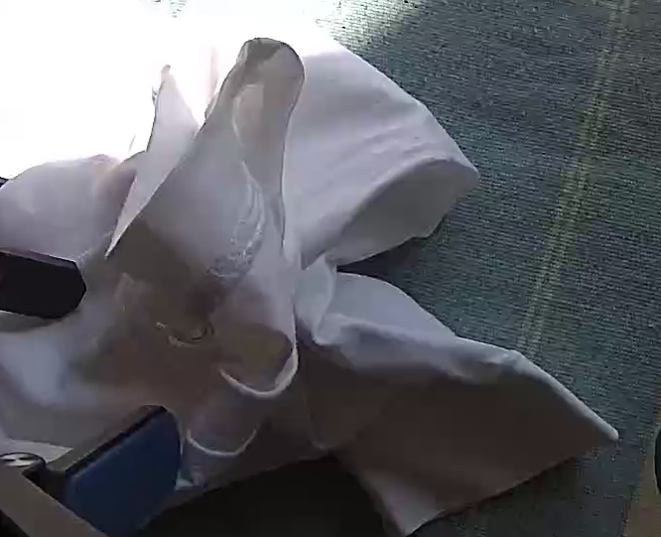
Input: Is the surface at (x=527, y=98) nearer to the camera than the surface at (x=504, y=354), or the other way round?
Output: the surface at (x=504, y=354)
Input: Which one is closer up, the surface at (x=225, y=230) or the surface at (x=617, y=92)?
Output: the surface at (x=225, y=230)
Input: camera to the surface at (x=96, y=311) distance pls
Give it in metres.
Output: 0.203 m
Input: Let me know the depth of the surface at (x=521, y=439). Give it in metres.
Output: 0.235 m
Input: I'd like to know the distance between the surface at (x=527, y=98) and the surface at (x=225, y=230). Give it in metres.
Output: 0.140 m
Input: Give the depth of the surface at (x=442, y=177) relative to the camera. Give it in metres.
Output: 0.248 m
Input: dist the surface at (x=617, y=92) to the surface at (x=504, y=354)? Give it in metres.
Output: 0.111 m
